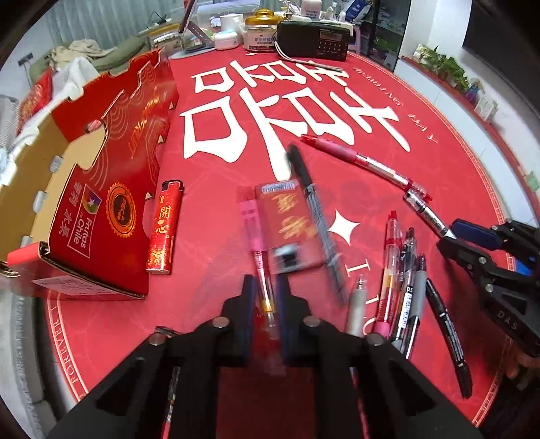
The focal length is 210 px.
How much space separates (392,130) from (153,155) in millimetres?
273

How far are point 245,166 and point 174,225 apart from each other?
7.7 centimetres

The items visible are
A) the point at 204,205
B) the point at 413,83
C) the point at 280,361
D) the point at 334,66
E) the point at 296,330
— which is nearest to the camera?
the point at 296,330

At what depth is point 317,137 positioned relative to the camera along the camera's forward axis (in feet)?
0.581

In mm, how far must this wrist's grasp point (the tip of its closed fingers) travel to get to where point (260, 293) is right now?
10

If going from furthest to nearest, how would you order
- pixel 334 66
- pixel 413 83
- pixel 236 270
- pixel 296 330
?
pixel 413 83, pixel 334 66, pixel 236 270, pixel 296 330

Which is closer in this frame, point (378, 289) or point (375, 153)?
point (378, 289)

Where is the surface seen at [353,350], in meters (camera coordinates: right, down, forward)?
(0.034, 0.046, 0.064)

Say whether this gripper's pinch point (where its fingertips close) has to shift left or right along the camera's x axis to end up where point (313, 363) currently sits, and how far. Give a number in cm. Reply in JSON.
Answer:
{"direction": "right", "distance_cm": 1.9}

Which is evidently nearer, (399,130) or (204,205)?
(204,205)

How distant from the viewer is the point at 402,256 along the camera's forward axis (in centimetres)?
12.5

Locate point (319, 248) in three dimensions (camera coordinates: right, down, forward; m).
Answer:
(0.034, 0.012, 0.128)

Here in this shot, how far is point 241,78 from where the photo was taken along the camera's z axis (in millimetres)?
263

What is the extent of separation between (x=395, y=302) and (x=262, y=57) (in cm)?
46.9

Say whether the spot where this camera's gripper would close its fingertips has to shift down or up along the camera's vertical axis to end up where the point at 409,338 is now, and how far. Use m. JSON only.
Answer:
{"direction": "down", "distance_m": 0.036}

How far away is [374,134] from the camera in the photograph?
0.196 meters

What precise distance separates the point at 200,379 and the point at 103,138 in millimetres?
129

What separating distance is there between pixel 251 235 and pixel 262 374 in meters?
0.090

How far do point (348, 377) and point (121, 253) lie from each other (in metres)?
0.127

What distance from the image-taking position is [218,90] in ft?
0.805

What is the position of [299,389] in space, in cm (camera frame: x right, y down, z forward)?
(2.1, 9.7, 9.8)

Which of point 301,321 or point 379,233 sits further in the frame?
point 379,233

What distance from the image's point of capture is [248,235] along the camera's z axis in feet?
0.453

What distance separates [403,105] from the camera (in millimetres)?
243

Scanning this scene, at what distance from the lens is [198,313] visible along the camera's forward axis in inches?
4.74

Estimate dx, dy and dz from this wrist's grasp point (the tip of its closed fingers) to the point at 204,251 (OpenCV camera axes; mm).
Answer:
(-42, -20, 9)

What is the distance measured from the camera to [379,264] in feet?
0.432
